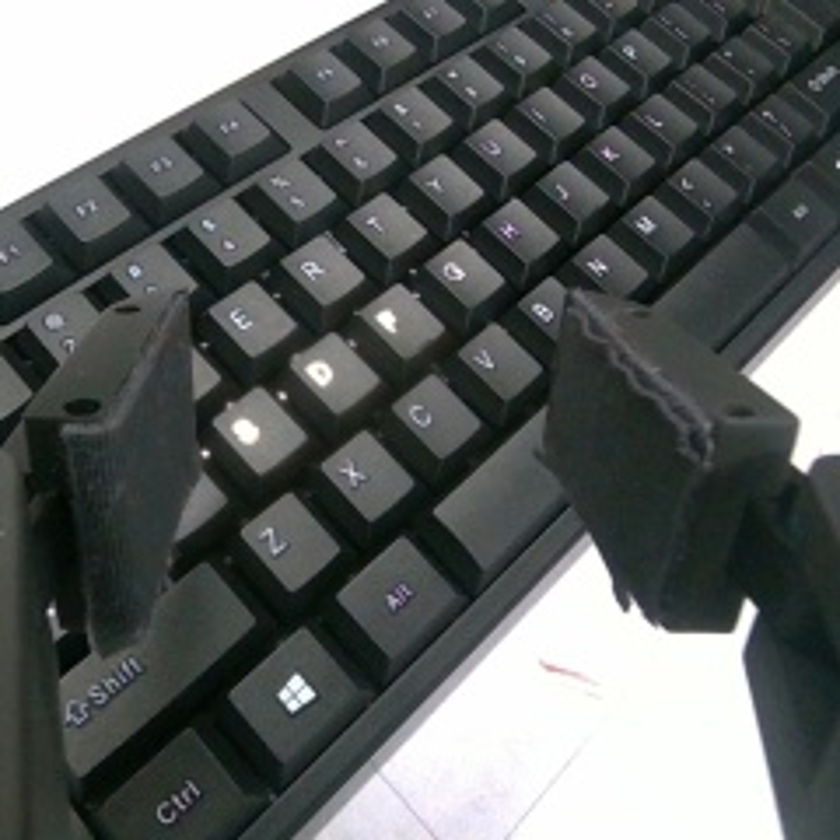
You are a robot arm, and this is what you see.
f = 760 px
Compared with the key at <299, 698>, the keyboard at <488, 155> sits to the right in the photo.
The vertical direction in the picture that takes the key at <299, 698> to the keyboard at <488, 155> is up.
